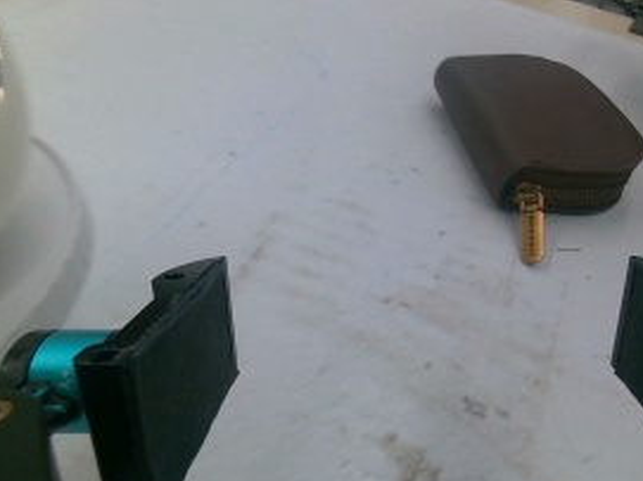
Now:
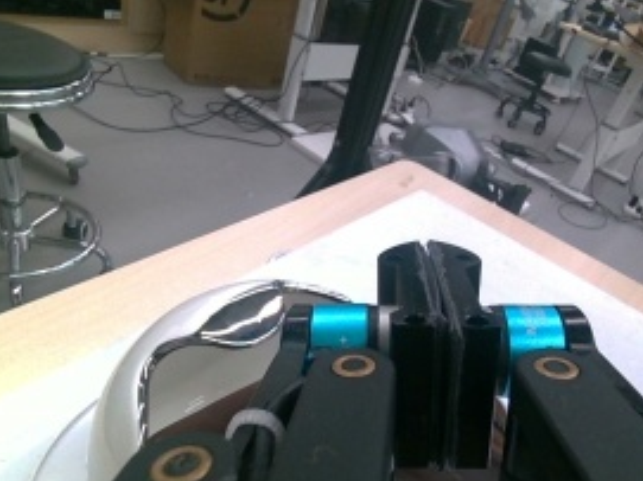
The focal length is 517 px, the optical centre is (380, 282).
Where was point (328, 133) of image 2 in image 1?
out of view
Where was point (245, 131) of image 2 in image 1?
out of view
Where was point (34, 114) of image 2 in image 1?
out of view
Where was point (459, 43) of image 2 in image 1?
out of view
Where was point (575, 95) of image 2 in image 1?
out of view
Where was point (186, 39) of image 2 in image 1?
out of view
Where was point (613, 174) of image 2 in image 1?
out of view
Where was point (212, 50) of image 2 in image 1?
out of view
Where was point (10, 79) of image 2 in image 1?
out of view
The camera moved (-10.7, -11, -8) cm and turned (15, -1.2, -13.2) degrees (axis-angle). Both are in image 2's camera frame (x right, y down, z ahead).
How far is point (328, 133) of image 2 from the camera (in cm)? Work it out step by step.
Same point in image 1: out of view, so can't triangulate
Depth by eye ~ 229.2 cm
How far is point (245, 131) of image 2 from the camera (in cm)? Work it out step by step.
Same point in image 1: out of view, so can't triangulate
Depth by eye ~ 210.3 cm
